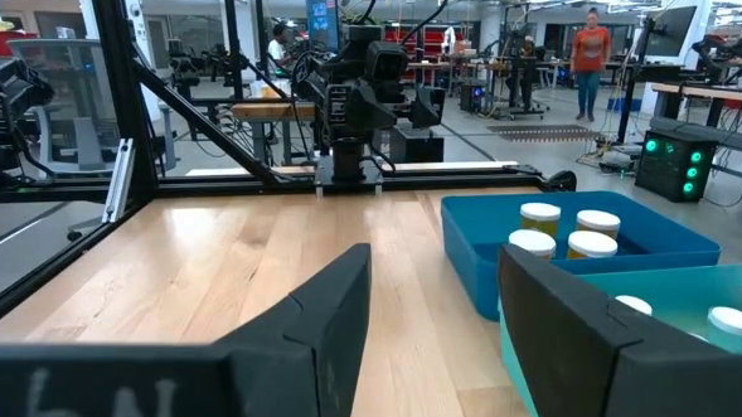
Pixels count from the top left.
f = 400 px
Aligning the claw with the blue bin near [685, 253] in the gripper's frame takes 26.5 cm right and 12.6 cm down.
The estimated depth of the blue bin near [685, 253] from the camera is 38.0 cm.
